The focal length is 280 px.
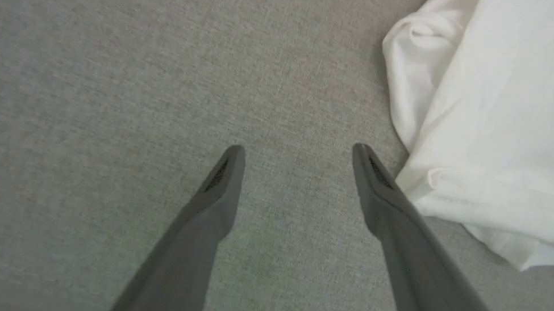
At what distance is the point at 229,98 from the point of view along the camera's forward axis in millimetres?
148

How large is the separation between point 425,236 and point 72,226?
14.5cm

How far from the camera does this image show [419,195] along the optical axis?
156mm

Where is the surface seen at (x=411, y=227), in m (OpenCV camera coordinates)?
(0.039, 0.021, 0.082)

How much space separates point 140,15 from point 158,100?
4.6 centimetres

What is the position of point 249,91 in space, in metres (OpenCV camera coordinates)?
(-0.015, -0.035, 0.150)

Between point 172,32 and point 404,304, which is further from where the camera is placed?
point 172,32

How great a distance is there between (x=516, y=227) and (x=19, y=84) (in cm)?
28.1

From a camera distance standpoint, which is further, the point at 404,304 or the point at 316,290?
the point at 316,290

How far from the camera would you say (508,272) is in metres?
0.181

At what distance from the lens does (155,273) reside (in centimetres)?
6.5

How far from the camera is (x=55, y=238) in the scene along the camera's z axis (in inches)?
5.12

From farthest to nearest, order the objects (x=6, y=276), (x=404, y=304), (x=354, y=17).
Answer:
(x=354, y=17) > (x=6, y=276) > (x=404, y=304)

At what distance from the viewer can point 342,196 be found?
0.521ft

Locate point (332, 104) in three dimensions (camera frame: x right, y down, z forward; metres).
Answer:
(0.032, -0.030, 0.159)

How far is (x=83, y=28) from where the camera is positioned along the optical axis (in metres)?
0.135

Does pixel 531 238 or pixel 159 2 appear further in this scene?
pixel 531 238

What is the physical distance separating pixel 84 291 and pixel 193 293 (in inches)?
3.72

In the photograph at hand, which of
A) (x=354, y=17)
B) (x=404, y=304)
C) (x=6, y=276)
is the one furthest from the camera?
(x=354, y=17)

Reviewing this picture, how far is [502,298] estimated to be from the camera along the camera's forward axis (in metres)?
0.180

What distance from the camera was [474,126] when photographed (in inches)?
6.40

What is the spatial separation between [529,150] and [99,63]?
261 mm

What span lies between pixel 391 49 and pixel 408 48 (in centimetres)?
1.1
